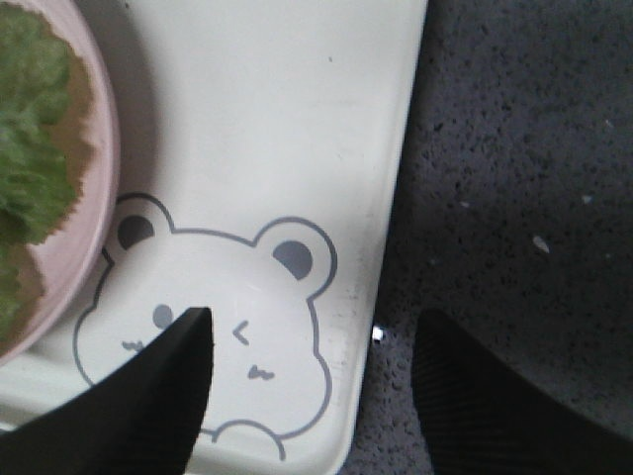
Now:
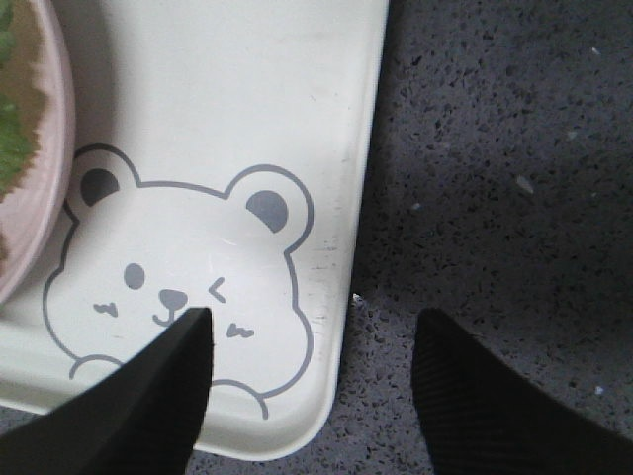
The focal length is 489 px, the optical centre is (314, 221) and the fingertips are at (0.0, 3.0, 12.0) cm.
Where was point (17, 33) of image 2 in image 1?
[71, 93]
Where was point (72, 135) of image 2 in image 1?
[115, 184]
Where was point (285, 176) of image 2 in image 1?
[311, 228]
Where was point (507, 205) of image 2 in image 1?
[524, 263]
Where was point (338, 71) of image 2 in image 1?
[366, 134]
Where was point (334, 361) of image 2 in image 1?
[353, 406]
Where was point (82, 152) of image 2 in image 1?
[122, 200]
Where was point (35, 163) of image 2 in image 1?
[77, 208]
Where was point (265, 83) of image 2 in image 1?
[296, 143]
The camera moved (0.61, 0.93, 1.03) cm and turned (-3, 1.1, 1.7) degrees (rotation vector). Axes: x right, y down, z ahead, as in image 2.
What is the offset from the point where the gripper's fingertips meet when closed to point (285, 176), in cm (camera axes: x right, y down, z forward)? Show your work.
Match in image 1: (311, 228)
Lens distortion: small
Without the rotation = (311, 228) rotated by (3, -1.1, -1.7) degrees = (301, 203)
Shift in y = 203 - 176 = 27 px
Pixels from centre = 203 - 221 = -18 px
Depth = (focal length × move down - pixels from centre × move ahead) / shift = (489 × 0.93 - (-18) × 1.03) / 27 = (454.77 - (-18.54)) / 27 = 473.31 / 27 = 17.5 cm
Right of the camera = (x - centre x) × depth / focal length = (285 - 314) × 17.5 / 489 = -1.0 cm
Down from the camera = (y - centre y) × depth / focal length = (176 - 221) × 17.5 / 489 = -1.6 cm
Offset = (right, down, depth) - fingertips = (-1.0, -1.6, 17.5) - (0.0, 3.0, 12.0) = (-1.0, -4.6, 5.5) cm
Between the fingers? no
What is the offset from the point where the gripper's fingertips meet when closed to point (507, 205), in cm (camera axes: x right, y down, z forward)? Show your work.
Match in image 1: (524, 263)
Lens distortion: small
Without the rotation = (524, 263) rotated by (3, -1.1, -1.7) degrees = (513, 231)
Shift in y = 231 - 205 = 26 px
Pixels from centre = 231 - 221 = 10 px
Depth = (focal length × move down - pixels from centre × move ahead) / shift = (489 × 0.93 - 10 × 1.03) / 26 = (454.77 - 10.3) / 26 = 444.47 / 26 = 17.1 cm
Right of the camera = (x - centre x) × depth / focal length = (507 - 314) × 17.1 / 489 = 6.7 cm
Down from the camera = (y - centre y) × depth / focal length = (205 - 221) × 17.1 / 489 = -0.6 cm
Offset = (right, down, depth) - fingertips = (6.7, -0.6, 17.1) - (0.0, 3.0, 12.0) = (6.7, -3.6, 5.1) cm
Between the fingers? no
